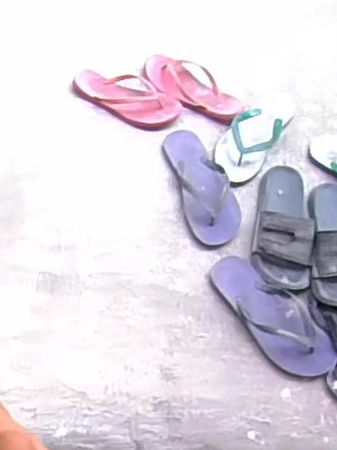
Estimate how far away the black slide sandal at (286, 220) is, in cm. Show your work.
Opposite edges: (289, 166), (278, 288)
Real span: about 23.8 cm
Apparent span = sqrt((289 - 278)^2 + (288 - 166)^2) = 122 px
Focal length: about 660 px
Distance = focal length * real span / apparent span = 660 * 23.8 / 122 = 128.8 cm
